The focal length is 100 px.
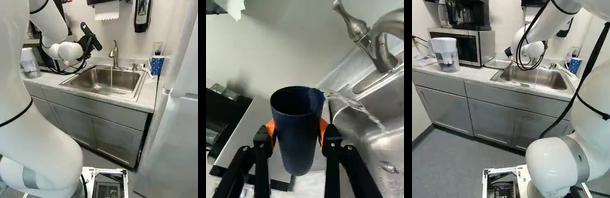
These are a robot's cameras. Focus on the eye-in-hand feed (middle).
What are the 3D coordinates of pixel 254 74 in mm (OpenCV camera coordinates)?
(-278, -132, 520)

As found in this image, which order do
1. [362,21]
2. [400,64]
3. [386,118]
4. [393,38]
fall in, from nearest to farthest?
[362,21] → [400,64] → [393,38] → [386,118]

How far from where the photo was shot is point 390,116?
0.41m

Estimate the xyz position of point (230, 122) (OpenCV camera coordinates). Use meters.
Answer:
(-0.322, 0.102, 0.392)

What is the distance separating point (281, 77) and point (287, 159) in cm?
43.5

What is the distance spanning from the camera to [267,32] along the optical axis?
387 millimetres

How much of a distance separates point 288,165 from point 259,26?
0.47m

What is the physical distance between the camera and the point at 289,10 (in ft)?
1.12

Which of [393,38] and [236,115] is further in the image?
[236,115]

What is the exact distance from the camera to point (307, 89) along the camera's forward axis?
17.9 cm

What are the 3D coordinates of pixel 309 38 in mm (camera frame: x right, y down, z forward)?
(17, -237, 399)

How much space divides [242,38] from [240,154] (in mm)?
484

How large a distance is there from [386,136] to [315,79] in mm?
394

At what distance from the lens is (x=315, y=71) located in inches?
19.31

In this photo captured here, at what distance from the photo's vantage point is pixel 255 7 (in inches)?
13.24

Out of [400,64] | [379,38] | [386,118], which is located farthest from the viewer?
[386,118]

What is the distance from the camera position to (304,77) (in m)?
0.52

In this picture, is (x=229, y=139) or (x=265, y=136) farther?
(x=229, y=139)

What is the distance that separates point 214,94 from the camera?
41.1 cm

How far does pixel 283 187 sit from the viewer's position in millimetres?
365

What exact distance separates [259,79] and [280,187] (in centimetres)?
51.7

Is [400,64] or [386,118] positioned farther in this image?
[386,118]

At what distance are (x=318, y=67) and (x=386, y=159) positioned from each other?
0.47 m
